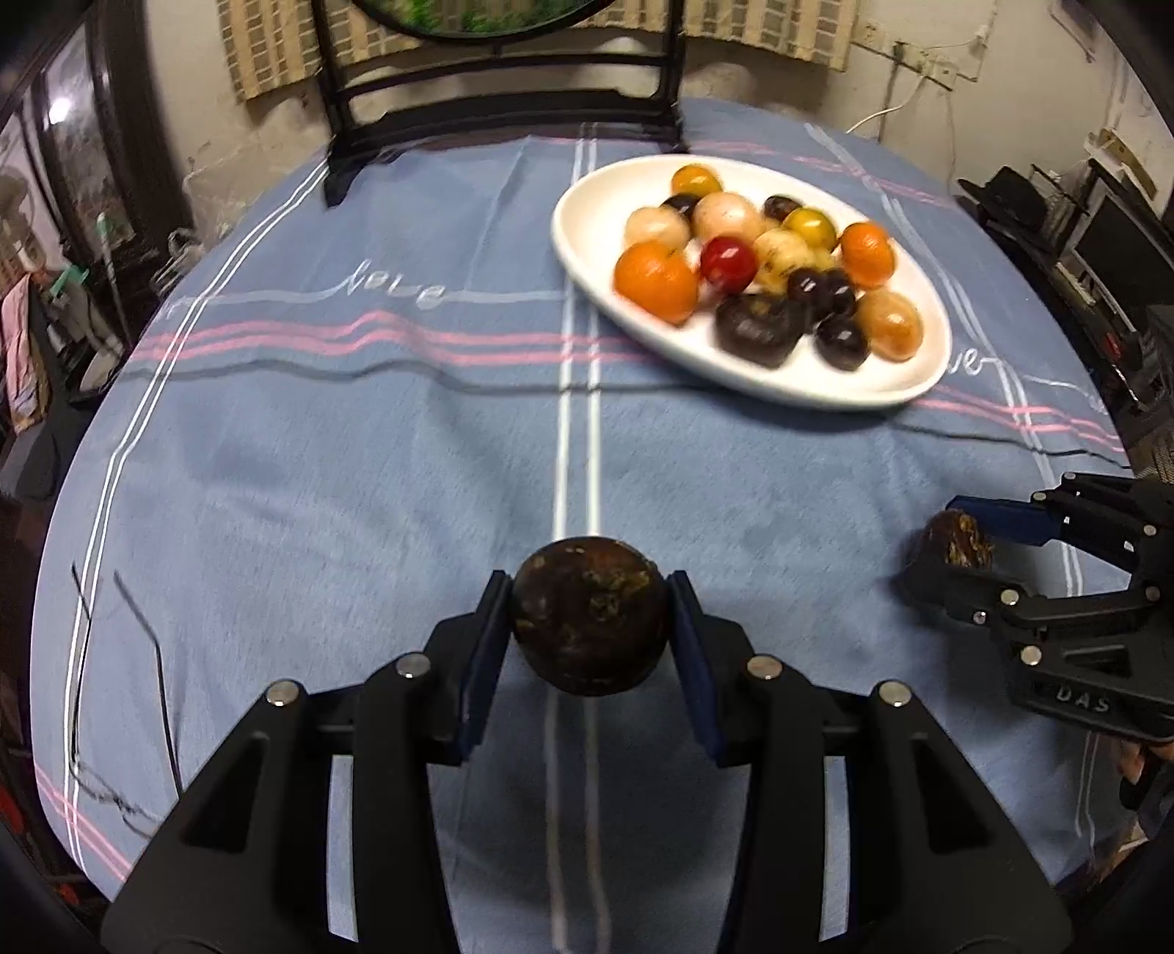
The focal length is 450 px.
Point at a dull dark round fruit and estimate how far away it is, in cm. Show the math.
Location: (588, 601)
Edge pixels: (512, 616), (665, 616)
Span in the image = 665 − 512 = 153 px
True span ≈ 3.8 cm
Depth = focal length × true span ÷ span in the image = 450 × 3.8 ÷ 153 = 11.2 cm
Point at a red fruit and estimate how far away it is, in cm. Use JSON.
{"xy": [727, 260], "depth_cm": 19.5}
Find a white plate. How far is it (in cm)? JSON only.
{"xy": [593, 210], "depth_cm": 26.0}
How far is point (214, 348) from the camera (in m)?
0.220
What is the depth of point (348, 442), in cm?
18.9
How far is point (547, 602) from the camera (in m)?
0.105
